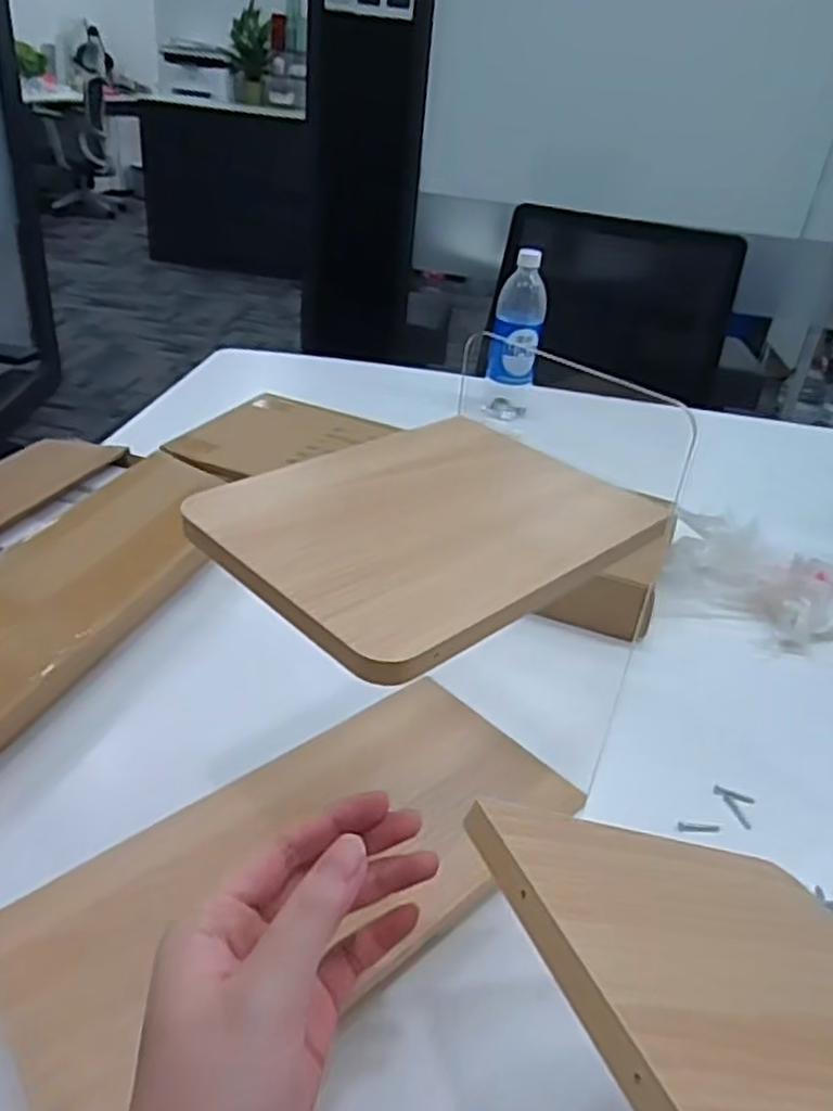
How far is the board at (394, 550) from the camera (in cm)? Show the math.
Endpoints: (182, 507), (667, 525)
Physical span ≈ 23.6 cm
Span in pixels = √((667 − 182)² + (525 − 507)²) = 485 px
Focal length ≈ 780 px
Distance from the camera = focal length × physical span ÷ span in pixels = 780 × 23.6 ÷ 485 = 38.0 cm
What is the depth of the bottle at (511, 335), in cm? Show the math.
Endpoints: (530, 249), (502, 420)
Physical span ≈ 25.1 cm
Span in pixels = √((530 − 502)² + (420 − 249)²) = 173 px
Distance from the camera = focal length × physical span ÷ span in pixels = 780 × 25.1 ÷ 173 = 113.2 cm
